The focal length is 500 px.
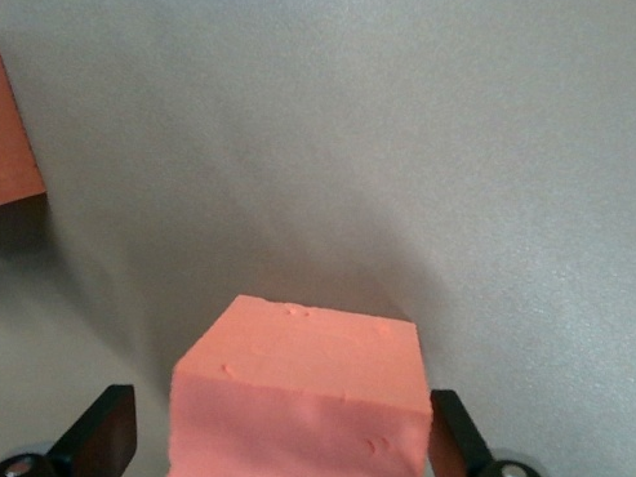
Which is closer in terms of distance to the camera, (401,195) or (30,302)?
(401,195)

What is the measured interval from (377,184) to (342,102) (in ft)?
0.095

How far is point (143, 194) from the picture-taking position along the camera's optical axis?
171mm

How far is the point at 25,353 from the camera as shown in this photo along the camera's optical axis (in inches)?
7.39

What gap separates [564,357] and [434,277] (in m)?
0.052

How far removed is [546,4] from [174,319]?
0.159 m

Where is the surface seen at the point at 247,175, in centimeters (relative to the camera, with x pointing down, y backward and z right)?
(-2.1, -16.7, -2.4)

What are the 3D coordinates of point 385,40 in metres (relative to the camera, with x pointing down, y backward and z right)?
(-0.062, -0.155, 0.021)

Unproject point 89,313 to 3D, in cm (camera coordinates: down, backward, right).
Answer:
(2.7, -18.2, -8.3)

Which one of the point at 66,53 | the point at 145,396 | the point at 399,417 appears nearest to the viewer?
the point at 399,417

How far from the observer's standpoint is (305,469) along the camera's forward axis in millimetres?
118

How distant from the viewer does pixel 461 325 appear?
0.556ft

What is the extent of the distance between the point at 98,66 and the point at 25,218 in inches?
2.40

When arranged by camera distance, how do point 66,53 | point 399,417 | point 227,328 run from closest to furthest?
point 399,417, point 227,328, point 66,53

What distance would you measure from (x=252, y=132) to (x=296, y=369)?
0.080 m

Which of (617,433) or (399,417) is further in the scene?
(617,433)

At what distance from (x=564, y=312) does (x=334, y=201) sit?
8.4cm

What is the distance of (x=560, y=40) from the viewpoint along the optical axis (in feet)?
0.492

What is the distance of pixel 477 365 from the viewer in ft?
0.563

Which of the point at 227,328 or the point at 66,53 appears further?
the point at 66,53

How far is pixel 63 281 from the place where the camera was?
7.11 inches

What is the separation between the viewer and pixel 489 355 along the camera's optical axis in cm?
17.1

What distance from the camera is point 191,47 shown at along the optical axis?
161 mm
